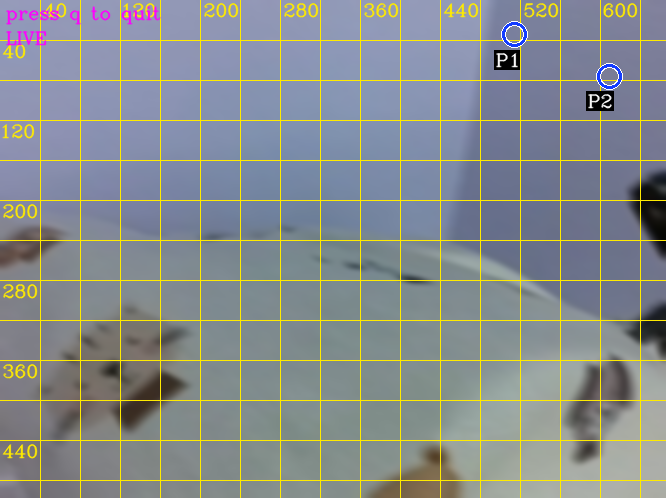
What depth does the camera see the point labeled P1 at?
751 mm

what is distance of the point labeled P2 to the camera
658 mm

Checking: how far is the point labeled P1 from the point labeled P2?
153 mm

